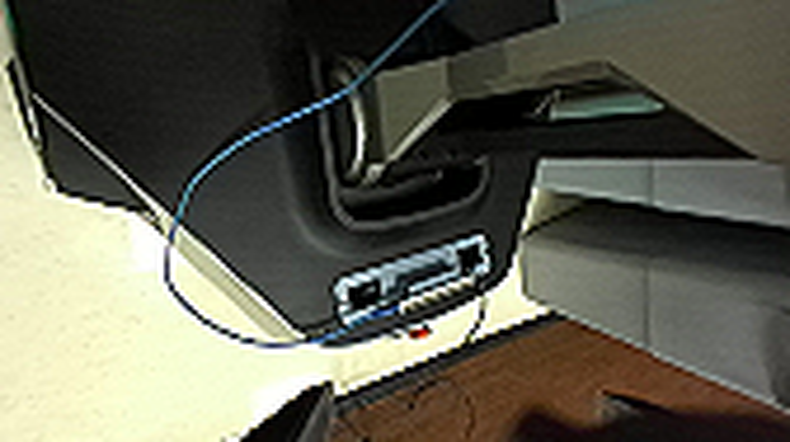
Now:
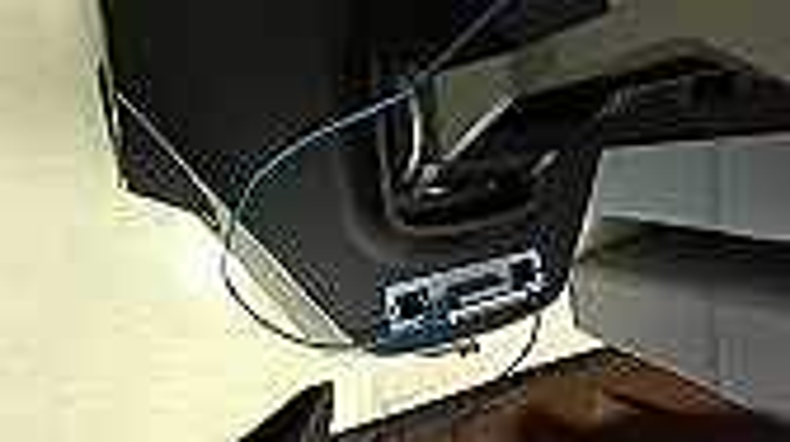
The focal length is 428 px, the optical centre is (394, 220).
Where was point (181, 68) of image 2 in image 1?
[104, 65]
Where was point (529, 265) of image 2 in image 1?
[476, 251]
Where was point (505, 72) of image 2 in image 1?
[443, 77]
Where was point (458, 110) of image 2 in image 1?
[399, 112]
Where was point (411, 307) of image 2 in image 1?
[363, 298]
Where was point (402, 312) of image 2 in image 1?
[354, 303]
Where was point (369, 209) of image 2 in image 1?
[316, 205]
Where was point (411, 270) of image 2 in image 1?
[362, 262]
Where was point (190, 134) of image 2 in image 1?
[119, 136]
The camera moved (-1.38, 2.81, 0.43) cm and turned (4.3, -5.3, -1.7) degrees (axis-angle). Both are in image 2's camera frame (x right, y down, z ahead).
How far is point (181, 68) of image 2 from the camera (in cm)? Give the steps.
Match in image 1: (104, 65)
Lens distortion: small
With the camera's turn undone = (104, 65) rotated by (-4.3, 5.3, 1.7) degrees = (168, 100)
Disparity in y = 100 − 68 = 32 px
Pixels from centre = 100 − 220 = -120 px
Depth = (focal length × move down − pixels from centre × move ahead) ÷ disparity = (428 × 2.81 − (-120) × 0.43) ÷ 32 = (1202.68 − (-51.6)) ÷ 32 = 1254.28 ÷ 32 = 39.2 cm
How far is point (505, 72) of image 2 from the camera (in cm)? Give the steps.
Match in image 1: (443, 77)
Lens distortion: small
With the camera's turn undone = (443, 77) rotated by (-4.3, 5.3, 1.7) degrees = (486, 112)
Disparity in y = 112 − 72 = 40 px
Pixels from centre = 112 − 220 = -108 px
Depth = (focal length × move down − pixels from centre × move ahead) ÷ disparity = (428 × 2.81 − (-108) × 0.43) ÷ 40 = (1202.68 − (-46.44)) ÷ 40 = 1249.12 ÷ 40 = 31.2 cm
